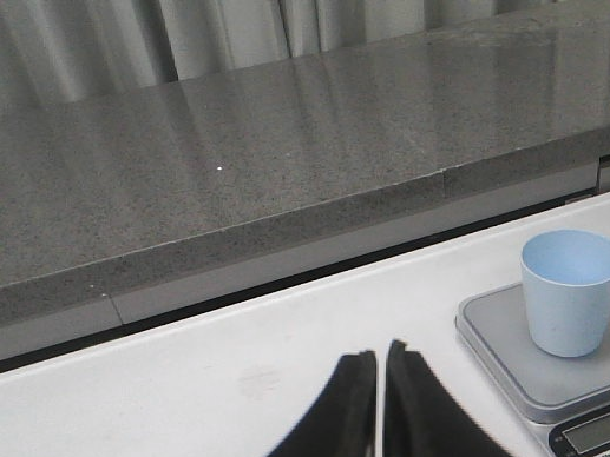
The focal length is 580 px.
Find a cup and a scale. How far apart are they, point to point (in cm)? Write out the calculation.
Cup: at (571, 267), depth: about 47.4 cm
Scale: at (608, 411), depth: about 43.8 cm
Offset across the image: about 10.8 cm
Depth offset = 47.4 - 43.8 = 3.6 cm
Total distance = sqrt(offset across the image^2 + depth offset^2) = sqrt(10.8^2 + 3.6^2) = 11.4 cm
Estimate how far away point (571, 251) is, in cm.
46.9
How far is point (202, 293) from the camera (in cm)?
62.5
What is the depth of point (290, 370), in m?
0.543
